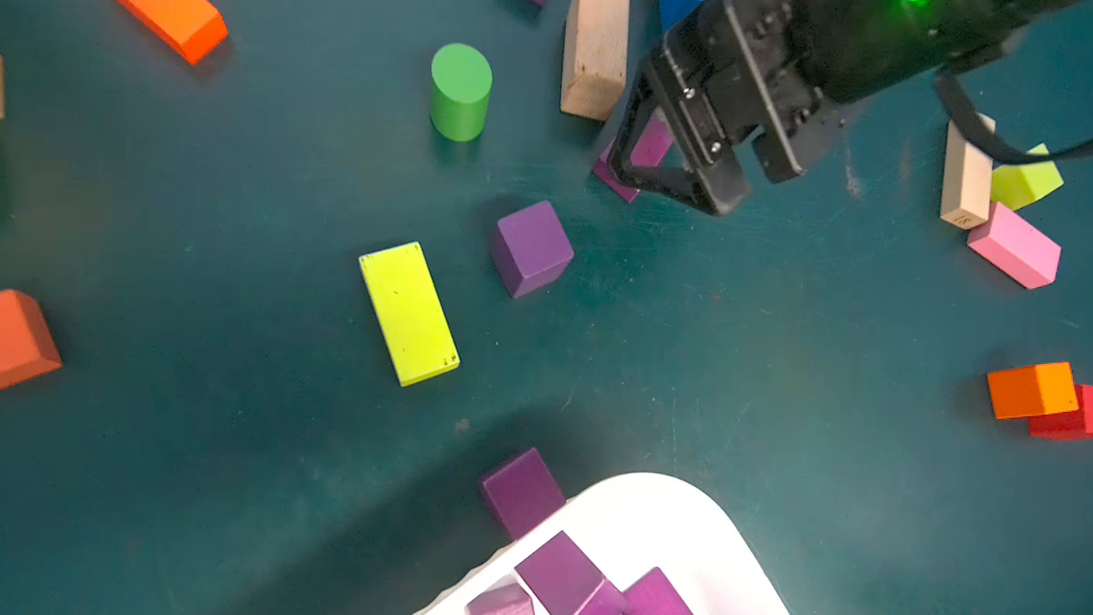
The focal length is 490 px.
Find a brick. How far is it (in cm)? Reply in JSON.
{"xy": [579, 595], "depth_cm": 21.7}
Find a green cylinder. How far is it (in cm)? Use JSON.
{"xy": [462, 74], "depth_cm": 23.8}
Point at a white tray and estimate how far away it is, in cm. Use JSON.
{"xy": [725, 589], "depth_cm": 23.0}
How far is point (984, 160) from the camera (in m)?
0.34
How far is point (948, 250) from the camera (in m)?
0.34
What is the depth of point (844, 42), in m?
0.15
